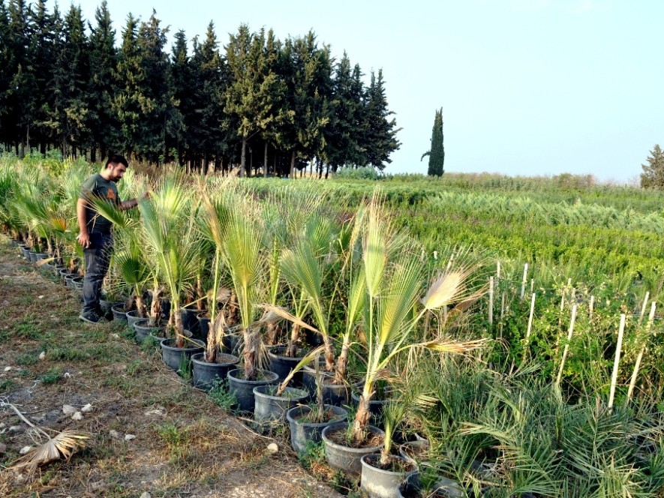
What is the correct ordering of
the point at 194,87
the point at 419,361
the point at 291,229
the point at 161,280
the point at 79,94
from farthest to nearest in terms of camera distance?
the point at 194,87 → the point at 79,94 → the point at 161,280 → the point at 291,229 → the point at 419,361

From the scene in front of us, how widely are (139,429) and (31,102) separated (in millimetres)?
32044

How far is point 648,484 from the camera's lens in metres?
2.56

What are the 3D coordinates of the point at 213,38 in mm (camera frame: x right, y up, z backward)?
(-8667, 15412, -39320)

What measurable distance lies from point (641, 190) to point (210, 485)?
25693 millimetres

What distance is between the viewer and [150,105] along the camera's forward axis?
32.6 m

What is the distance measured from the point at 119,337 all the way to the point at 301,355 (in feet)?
7.22

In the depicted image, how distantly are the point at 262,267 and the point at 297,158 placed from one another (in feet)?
131

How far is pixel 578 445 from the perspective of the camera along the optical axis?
263cm

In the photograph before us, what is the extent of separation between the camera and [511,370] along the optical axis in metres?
3.43

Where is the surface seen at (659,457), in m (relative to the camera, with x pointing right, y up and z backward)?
(1.63, -1.04, -2.62)

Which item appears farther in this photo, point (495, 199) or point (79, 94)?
point (79, 94)

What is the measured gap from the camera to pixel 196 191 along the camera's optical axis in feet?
15.8

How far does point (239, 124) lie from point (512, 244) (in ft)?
108

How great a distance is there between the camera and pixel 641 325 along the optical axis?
3468mm

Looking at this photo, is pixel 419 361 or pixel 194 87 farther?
pixel 194 87

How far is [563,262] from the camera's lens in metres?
6.44

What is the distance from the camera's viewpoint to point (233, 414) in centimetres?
402

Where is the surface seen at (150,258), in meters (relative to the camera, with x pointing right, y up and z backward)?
(-1.80, -0.09, -5.34)

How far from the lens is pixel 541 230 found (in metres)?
8.47

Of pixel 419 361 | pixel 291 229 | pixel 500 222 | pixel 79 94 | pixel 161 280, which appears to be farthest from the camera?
pixel 79 94

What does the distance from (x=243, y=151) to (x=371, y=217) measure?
3561 cm
